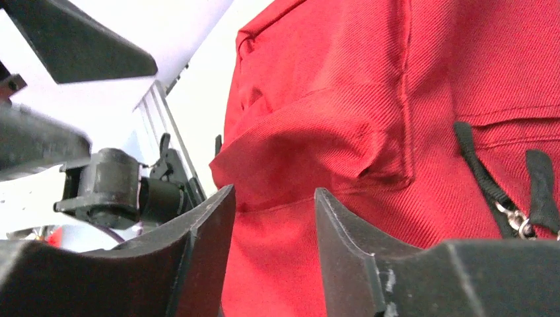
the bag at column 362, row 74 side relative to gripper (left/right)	Right
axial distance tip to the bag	3.7 cm
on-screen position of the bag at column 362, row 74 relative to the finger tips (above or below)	Above
